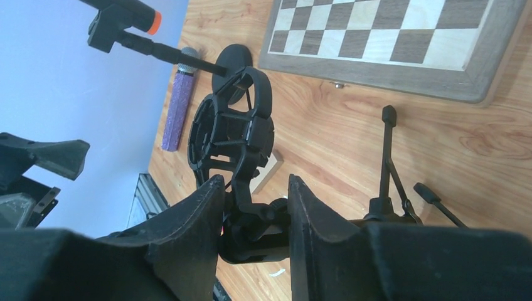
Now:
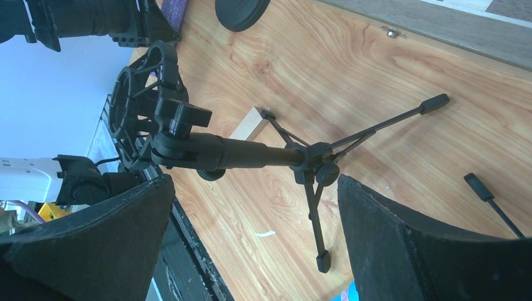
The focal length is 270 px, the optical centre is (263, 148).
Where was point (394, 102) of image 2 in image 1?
[352, 137]
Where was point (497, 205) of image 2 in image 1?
[444, 206]
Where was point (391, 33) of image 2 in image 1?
[337, 85]
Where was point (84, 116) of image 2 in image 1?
[121, 196]
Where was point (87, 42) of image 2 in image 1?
[119, 134]
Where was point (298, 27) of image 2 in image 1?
[274, 93]
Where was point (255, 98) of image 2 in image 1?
hidden
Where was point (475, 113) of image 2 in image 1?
[411, 134]
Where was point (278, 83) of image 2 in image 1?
hidden
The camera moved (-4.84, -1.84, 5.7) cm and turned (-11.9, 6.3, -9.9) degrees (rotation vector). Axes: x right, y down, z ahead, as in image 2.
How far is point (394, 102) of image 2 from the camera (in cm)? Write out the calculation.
Same point in image 1: (352, 137)
Lens distortion: small
Corrected for the turn = (352, 137) rotated by (11.9, -6.3, 9.9) degrees = (327, 94)
Disparity in x = 327 - 394 = -67 px
Pixels from centre = 327 - 263 = 64 px
Depth = (focal length · move right - pixels from centre · move ahead) / disparity = (270 · (-4.84) - 64 · 5.7) / (-67) = (-1306.8 - 364.8) / (-67) = -1671.6 / (-67) = 24.9 cm
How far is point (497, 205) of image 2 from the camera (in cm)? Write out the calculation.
Same point in image 1: (444, 206)
Lens distortion: small
Corrected for the turn = (444, 206) rotated by (11.9, -6.3, 9.9) degrees = (392, 172)
Disparity in x = 392 - 497 = -105 px
Pixels from centre = 392 - 263 = 129 px
Depth = (focal length · move right - pixels from centre · move ahead) / disparity = (270 · (-4.84) - 129 · 5.7) / (-105) = (-1306.8 - 735.3) / (-105) = -2042.1 / (-105) = 19.4 cm
